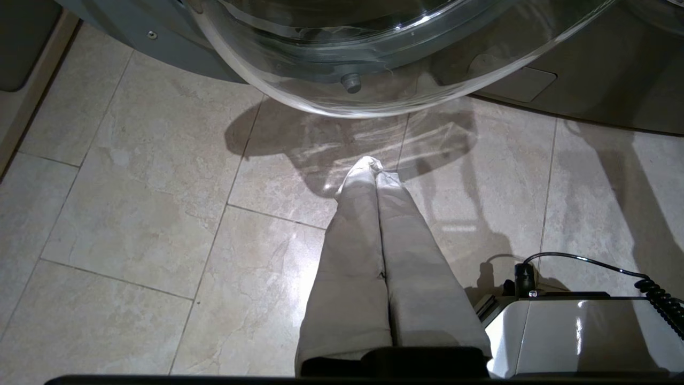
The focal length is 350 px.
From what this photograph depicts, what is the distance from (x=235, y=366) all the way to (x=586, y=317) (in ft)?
2.056

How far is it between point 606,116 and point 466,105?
30.5cm

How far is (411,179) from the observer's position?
79.4cm

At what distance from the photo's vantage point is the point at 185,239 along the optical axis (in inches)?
30.36

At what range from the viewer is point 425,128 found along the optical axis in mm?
826

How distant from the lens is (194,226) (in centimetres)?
77.7

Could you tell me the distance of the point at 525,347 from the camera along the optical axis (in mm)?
468

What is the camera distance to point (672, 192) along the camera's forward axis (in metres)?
0.778

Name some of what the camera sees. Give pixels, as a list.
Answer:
- coiled black cable [657, 294]

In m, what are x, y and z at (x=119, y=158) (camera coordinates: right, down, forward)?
(-0.518, -0.087, 0.817)

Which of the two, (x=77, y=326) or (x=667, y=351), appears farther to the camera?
(x=77, y=326)

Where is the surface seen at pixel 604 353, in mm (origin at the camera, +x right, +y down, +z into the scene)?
(357, 214, 465)

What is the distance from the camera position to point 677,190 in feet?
2.555

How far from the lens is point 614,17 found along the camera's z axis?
536mm

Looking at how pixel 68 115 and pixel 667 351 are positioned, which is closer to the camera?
pixel 667 351

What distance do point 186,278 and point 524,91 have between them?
2.753 feet

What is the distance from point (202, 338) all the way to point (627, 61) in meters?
0.964
